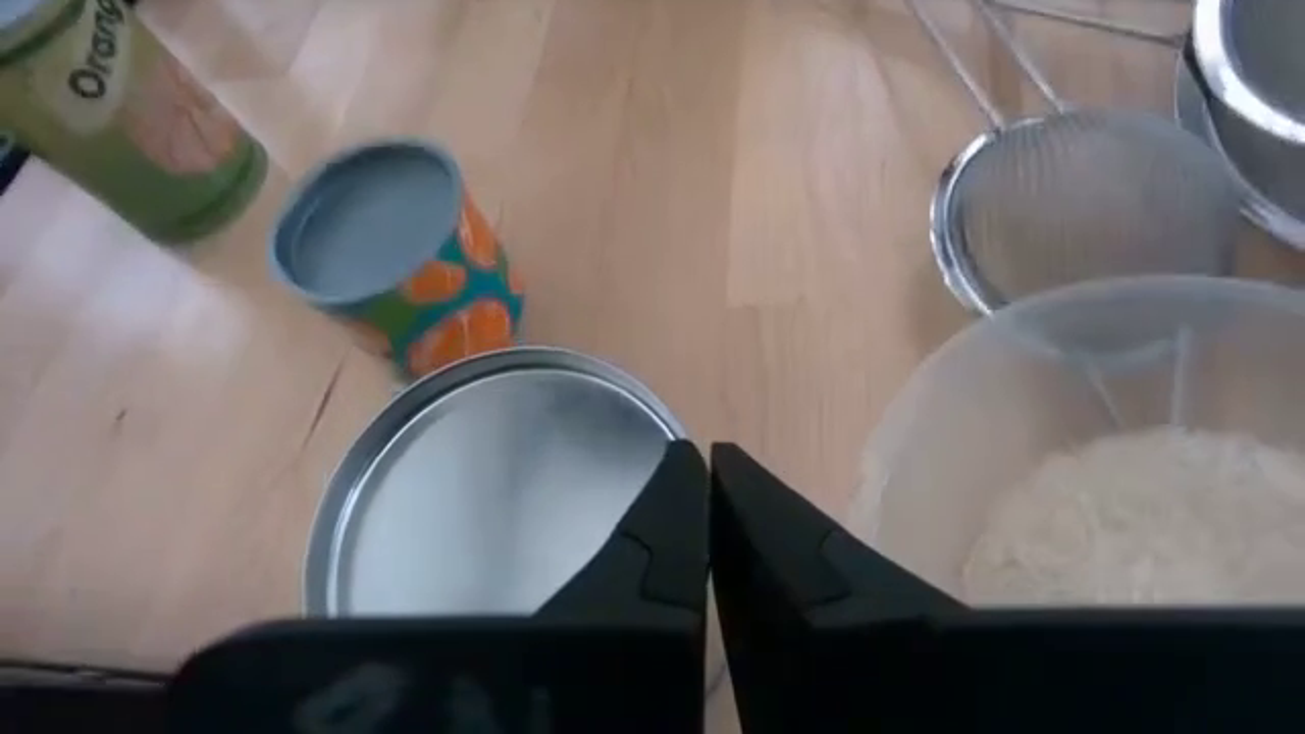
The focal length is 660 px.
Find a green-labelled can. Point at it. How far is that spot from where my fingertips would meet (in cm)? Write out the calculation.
Where the fingertips would meet: pixel (714, 478), depth ≈ 10.9 cm
Green-labelled can: pixel (107, 109), depth ≈ 24.3 cm
Ahead = object depth - fingertip depth = 24.3 - 10.9 = 13.4 cm
Right of the fingertips ≈ -21.3 cm
Down from the fingertips ≈ -11.4 cm
Distance = √(ahead² + right² + down²) = √(13.4² + (-21.3)² + (-11.4)²) = 27.6 cm
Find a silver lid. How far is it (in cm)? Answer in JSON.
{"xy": [496, 469], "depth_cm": 13.9}
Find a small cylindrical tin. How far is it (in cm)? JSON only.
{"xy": [388, 251], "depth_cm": 19.7}
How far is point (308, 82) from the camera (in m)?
0.338
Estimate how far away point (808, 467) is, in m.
0.199
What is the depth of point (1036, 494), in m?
0.173
